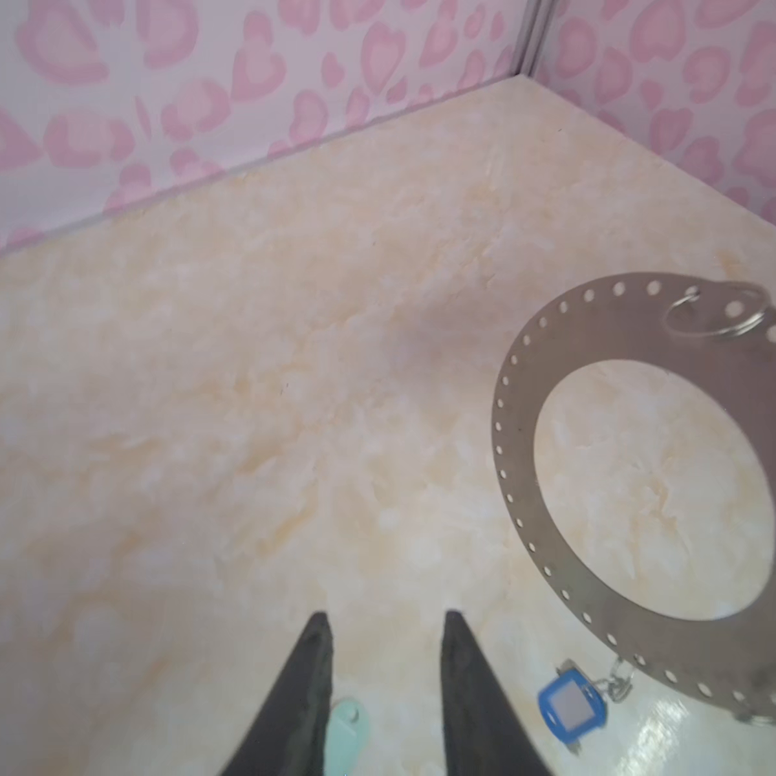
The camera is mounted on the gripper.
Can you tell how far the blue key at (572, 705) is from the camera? 253 millimetres.
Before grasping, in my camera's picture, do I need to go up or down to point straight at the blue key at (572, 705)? Down.
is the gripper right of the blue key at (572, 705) No.
